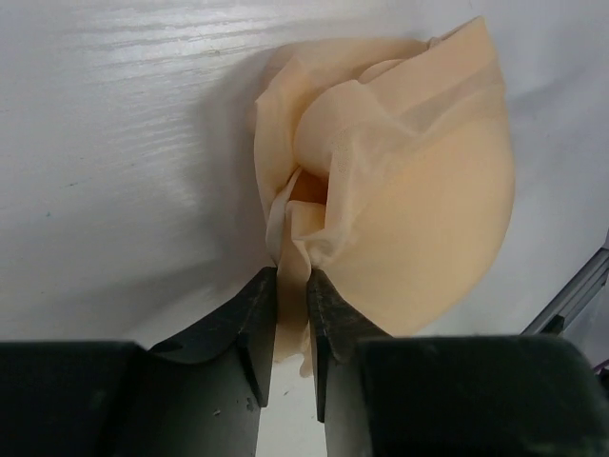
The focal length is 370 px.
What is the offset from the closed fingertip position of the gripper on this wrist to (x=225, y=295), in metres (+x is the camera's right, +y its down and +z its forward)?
(-0.029, 0.010, 0.009)

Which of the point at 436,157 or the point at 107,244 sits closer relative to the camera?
the point at 107,244

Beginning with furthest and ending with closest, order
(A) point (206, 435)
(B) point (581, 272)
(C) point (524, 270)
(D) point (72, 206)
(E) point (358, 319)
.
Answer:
(B) point (581, 272) → (C) point (524, 270) → (D) point (72, 206) → (E) point (358, 319) → (A) point (206, 435)

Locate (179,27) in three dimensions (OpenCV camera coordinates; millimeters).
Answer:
(-41, -66, 117)

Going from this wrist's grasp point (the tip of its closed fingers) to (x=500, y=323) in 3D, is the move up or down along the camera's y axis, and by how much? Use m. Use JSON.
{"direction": "down", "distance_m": 0.077}

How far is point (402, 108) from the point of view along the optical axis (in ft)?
0.43

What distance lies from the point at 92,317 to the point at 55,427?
0.365 feet

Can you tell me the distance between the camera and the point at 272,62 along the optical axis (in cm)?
14.1

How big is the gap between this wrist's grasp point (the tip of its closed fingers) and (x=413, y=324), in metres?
0.06

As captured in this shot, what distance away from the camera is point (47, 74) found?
100 millimetres

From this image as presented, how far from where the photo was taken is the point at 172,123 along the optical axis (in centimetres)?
12.4

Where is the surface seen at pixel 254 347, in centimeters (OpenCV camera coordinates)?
(-1.2, 2.6, 8.4)

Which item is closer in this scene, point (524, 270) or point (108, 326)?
point (108, 326)

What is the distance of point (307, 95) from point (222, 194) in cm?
4.9

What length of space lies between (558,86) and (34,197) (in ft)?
1.22

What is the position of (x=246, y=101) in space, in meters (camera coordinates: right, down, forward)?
(-0.023, -0.050, 0.139)

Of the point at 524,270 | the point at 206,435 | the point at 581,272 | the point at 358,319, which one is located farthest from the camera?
the point at 581,272

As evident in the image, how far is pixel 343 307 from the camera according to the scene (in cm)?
9.9

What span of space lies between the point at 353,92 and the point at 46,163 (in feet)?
0.32

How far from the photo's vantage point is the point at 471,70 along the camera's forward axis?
15.0 centimetres

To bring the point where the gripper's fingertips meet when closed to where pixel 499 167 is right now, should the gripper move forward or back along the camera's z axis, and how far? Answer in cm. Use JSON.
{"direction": "forward", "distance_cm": 2.1}

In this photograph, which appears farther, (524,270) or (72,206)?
(524,270)

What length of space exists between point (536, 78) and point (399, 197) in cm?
22.1

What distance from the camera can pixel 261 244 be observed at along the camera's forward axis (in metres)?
0.16

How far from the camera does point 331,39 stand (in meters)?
0.15

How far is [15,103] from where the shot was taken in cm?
9.8

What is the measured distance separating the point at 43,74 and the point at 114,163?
29 millimetres
